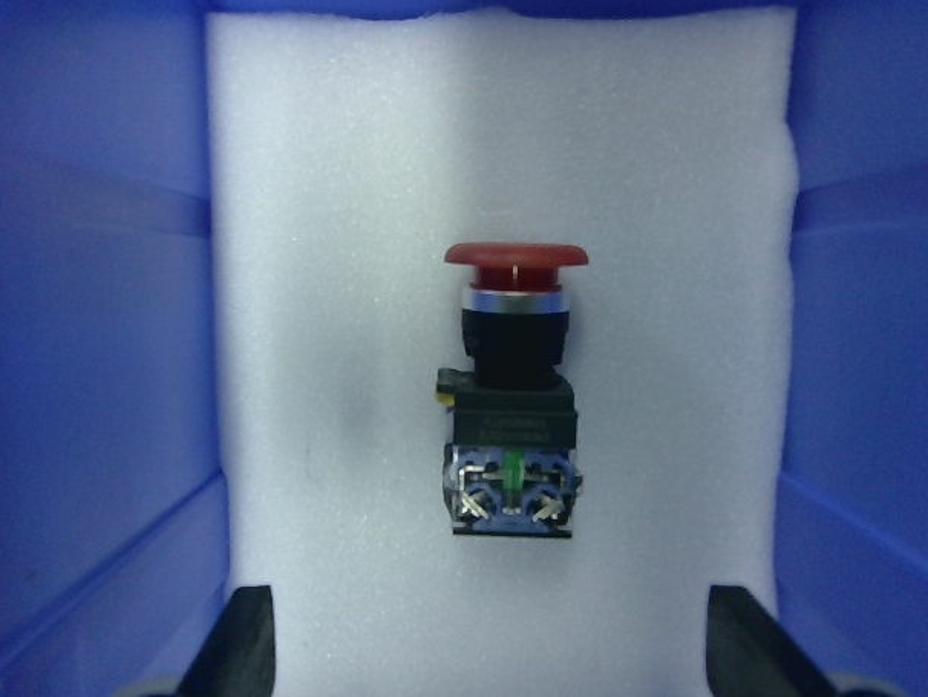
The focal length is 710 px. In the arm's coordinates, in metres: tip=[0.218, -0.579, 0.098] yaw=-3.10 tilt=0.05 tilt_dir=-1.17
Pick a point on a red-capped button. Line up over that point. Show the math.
Red-capped button: at (516, 395)
Going straight down, the gripper lands at: (487, 519)
Error right in the image ≈ 0.007 m
Error up in the image ≈ 0.042 m
Image right, in the arm's axes = (cos(yaw), sin(yaw)) = (cos(-3.10), sin(-3.10)) = (-0.999, -0.042)
Image up, in the arm's axes = (-sin(yaw), cos(yaw)) = (0.042, -0.999)
Move = error right × image right + error up × image up = 0.007 × (-0.999, -0.042) + 0.042 × (0.042, -0.999) = (-0.005, -0.042) m
New position = tip + move = (0.218, -0.579) + (-0.005, -0.042) = (0.213, -0.621) m
Distance to move = √((-0.005)² + (-0.042)²) = 0.042 m
Lined up already (within 0.02 m)? 0.042 ≥ 0.02, so no
